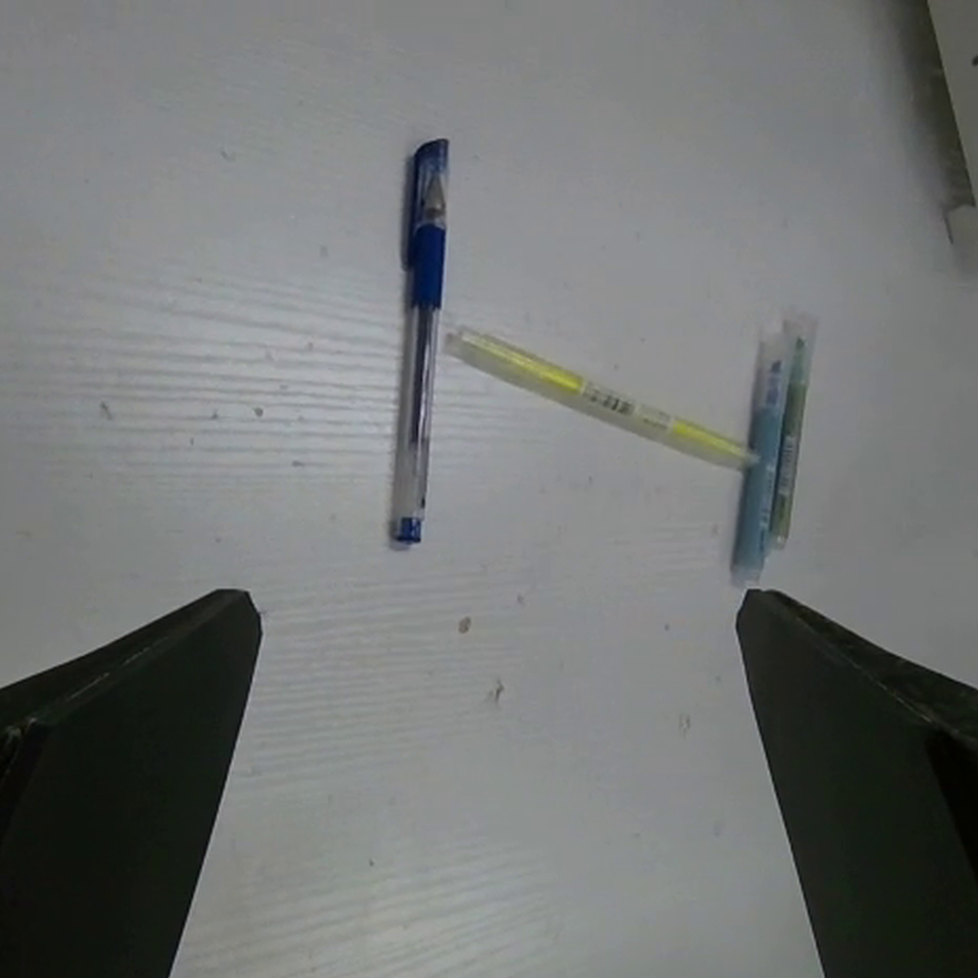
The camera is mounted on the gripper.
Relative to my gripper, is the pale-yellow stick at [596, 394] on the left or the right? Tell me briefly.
My answer: right.

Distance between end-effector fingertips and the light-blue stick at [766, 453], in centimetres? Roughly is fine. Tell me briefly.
approx 26 cm

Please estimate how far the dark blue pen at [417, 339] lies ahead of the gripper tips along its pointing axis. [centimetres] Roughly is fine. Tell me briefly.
About 15 cm along the axis.

